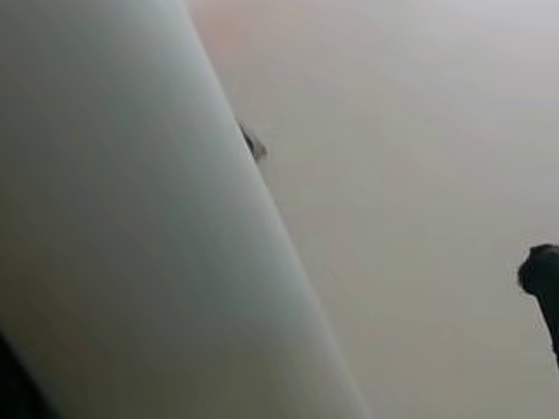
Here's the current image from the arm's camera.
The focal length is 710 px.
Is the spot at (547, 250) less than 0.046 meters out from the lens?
No.

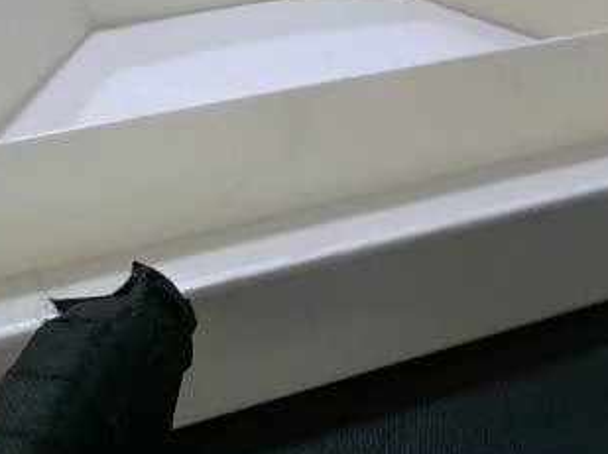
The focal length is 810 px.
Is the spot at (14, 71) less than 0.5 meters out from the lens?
Yes.

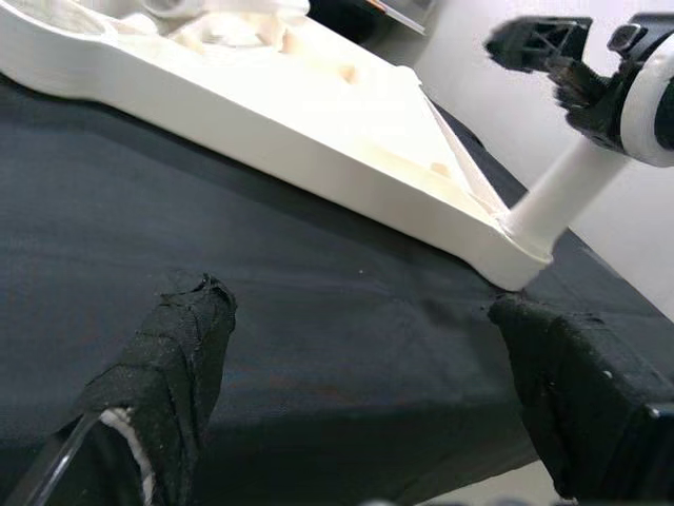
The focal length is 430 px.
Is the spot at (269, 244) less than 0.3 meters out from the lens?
Yes.

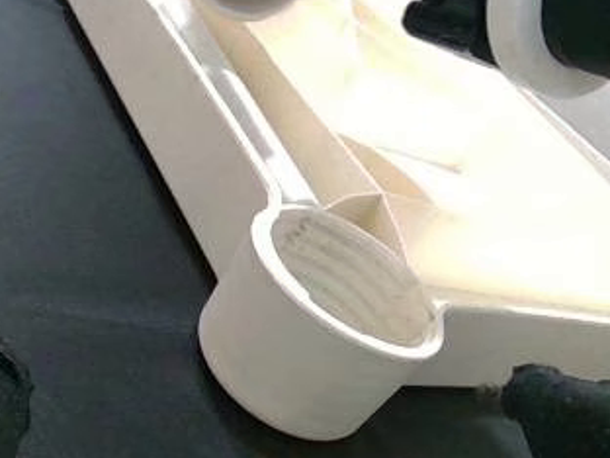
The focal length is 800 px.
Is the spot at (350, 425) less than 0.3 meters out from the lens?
Yes.

